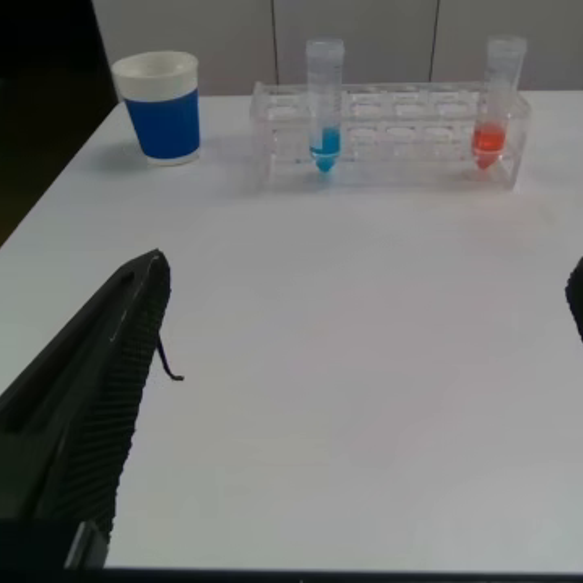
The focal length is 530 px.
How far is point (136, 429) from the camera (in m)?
0.291
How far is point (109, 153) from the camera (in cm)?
54.7
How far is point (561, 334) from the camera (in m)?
0.338
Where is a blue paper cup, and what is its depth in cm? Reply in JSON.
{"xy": [154, 75], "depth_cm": 50.5}
